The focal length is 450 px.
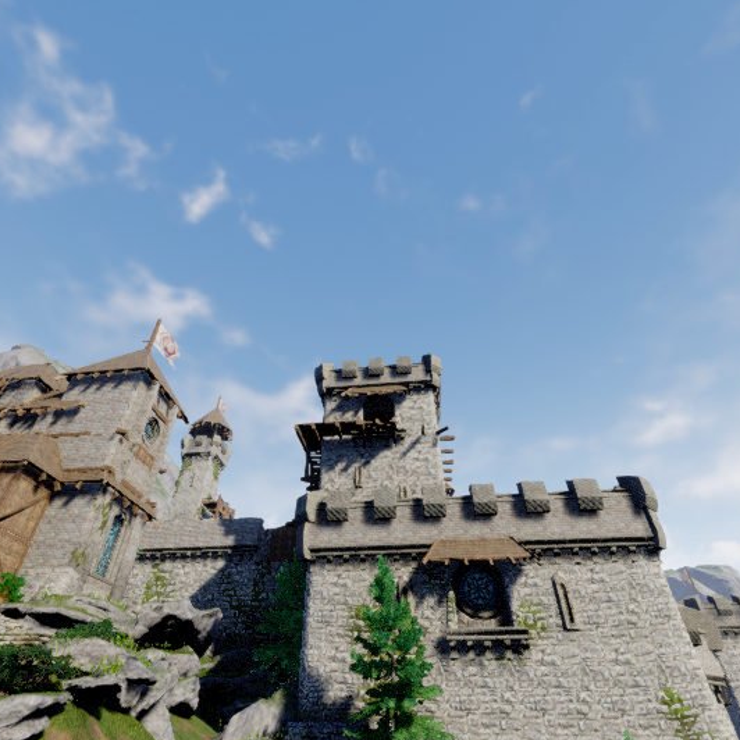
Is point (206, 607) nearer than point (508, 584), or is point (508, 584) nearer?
point (508, 584)

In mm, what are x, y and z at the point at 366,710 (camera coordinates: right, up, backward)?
(-166, -14724, -19207)

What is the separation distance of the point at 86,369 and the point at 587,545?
121ft

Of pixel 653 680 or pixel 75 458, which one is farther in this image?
pixel 75 458

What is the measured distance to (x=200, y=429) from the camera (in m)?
78.2

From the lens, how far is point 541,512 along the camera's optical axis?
26.6 meters

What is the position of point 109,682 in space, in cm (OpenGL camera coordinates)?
(-886, -1068, -1488)

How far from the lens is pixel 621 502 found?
2663 centimetres

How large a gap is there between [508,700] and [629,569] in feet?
31.1

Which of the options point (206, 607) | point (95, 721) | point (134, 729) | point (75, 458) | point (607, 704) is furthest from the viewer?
point (206, 607)

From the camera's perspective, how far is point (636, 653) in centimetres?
2241

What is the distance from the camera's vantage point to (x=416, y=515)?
2736cm

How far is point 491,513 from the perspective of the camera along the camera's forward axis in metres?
26.7

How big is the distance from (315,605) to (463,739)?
9.39 meters

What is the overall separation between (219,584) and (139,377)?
19.8 m

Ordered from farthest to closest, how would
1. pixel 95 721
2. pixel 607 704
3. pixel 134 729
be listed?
1. pixel 607 704
2. pixel 134 729
3. pixel 95 721

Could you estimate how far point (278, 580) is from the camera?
33.3 meters

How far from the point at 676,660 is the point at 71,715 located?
25.8 m

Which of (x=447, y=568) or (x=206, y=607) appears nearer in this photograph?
(x=447, y=568)

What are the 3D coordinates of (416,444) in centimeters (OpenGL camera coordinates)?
(381, -633, -3692)

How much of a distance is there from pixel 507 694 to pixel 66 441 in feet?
101

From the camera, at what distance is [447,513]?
27.2 metres

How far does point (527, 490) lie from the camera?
27114 millimetres
